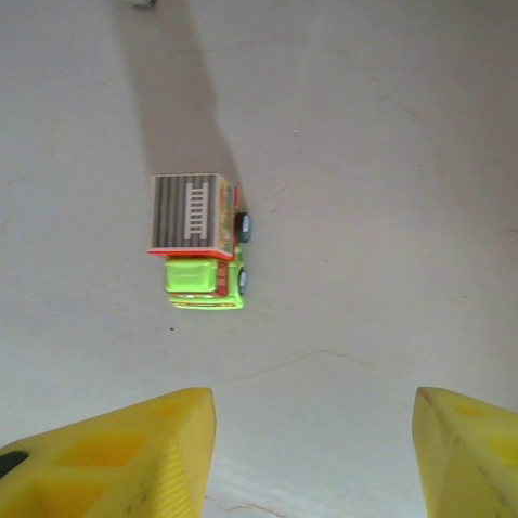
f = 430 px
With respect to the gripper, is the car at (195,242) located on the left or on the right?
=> left
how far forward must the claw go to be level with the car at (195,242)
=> ~66 millimeters
